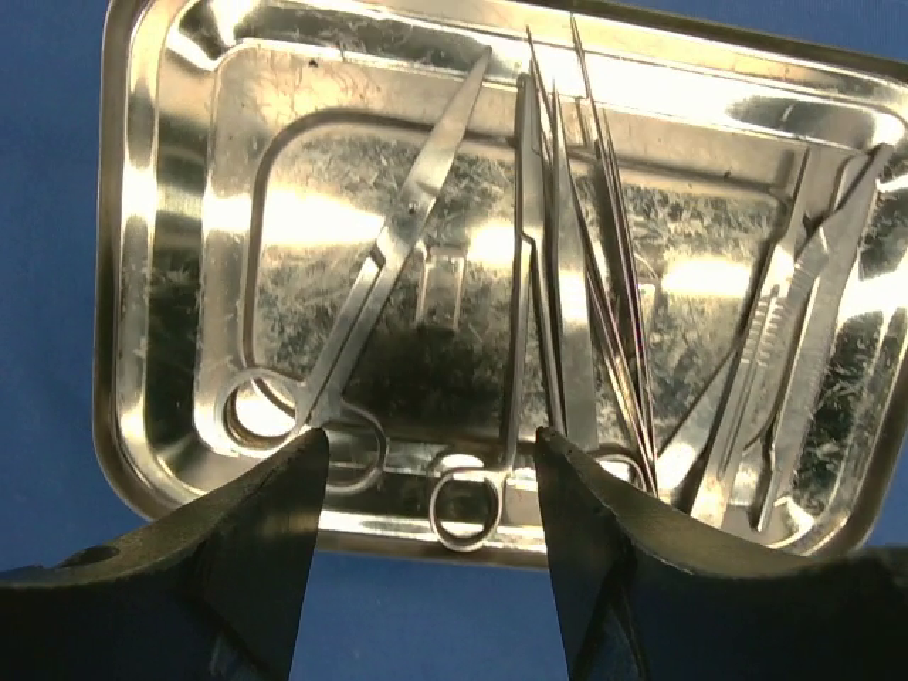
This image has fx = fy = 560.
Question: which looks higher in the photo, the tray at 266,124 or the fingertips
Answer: the tray at 266,124

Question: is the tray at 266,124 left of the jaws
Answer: yes

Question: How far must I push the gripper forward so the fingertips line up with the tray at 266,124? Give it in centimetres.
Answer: about 7 cm

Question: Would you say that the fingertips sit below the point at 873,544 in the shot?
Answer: no

